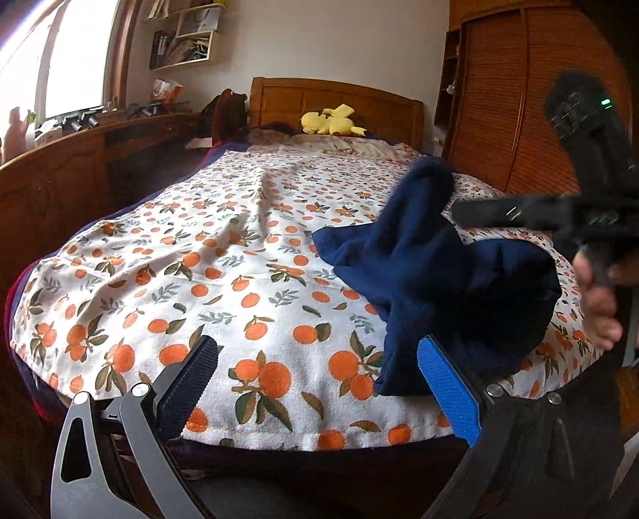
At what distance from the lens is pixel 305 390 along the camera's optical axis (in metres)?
0.164

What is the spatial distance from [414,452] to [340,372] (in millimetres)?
97

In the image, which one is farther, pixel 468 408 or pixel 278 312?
pixel 278 312

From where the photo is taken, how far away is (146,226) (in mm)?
392

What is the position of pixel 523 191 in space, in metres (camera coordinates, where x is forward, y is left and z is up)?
(0.915, -1.087, 0.406)

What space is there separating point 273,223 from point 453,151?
179.8 cm

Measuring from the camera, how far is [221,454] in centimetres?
12.8

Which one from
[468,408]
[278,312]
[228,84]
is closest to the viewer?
[468,408]

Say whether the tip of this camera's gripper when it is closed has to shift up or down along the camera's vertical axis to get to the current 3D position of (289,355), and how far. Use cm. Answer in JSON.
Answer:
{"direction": "down", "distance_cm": 3.3}

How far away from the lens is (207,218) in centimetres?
43.7

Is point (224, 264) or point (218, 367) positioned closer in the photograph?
point (218, 367)

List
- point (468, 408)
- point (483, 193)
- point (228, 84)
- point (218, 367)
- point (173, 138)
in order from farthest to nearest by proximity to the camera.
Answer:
point (228, 84)
point (173, 138)
point (483, 193)
point (218, 367)
point (468, 408)

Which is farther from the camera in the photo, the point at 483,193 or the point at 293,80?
the point at 293,80

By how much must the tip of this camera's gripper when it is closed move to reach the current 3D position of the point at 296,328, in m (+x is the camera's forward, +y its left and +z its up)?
(0.077, 0.018, -0.017)

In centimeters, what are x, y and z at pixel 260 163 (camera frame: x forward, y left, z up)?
(92.1, 23.7, 42.8)

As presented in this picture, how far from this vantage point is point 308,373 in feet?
0.569

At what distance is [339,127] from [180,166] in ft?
3.695

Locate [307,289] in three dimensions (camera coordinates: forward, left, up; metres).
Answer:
(0.273, 0.012, -0.024)

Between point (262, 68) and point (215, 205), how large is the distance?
6.065ft

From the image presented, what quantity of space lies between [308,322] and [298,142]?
1543 mm

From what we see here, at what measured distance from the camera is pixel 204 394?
0.150 meters

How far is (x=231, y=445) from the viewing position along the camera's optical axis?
0.132 meters

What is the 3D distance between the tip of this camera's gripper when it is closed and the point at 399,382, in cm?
7.6

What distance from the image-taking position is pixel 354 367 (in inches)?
7.17

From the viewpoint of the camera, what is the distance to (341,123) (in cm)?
158.7

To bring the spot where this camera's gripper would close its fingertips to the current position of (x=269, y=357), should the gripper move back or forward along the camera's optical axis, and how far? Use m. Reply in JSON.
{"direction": "forward", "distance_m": 0.048}

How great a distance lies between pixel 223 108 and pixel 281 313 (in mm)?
1268
